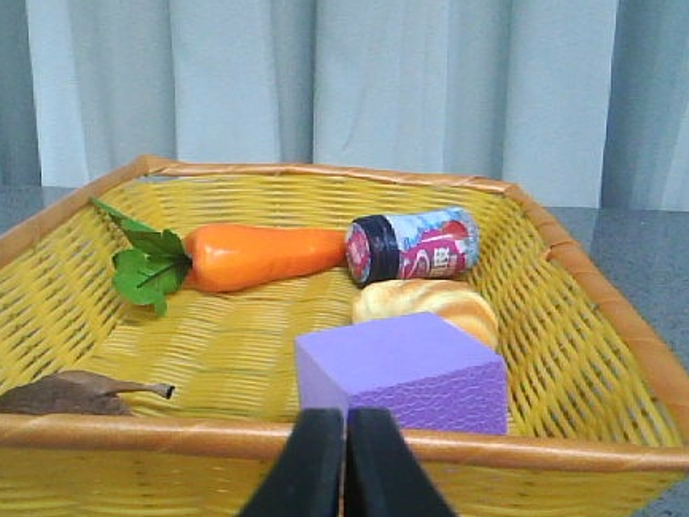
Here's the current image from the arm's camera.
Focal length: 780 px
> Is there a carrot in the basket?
Yes, there is.
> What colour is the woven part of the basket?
Yellow
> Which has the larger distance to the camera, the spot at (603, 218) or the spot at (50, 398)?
spot at (603, 218)
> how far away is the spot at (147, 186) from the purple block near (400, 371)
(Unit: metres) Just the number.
0.338
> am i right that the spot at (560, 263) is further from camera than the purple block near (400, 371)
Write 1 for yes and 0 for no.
1
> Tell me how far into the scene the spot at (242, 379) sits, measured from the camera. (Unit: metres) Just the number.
0.385
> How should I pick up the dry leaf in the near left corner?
Pinch it lightly by the stem so it doesn't crumble.
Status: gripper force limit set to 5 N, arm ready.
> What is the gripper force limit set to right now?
5 N
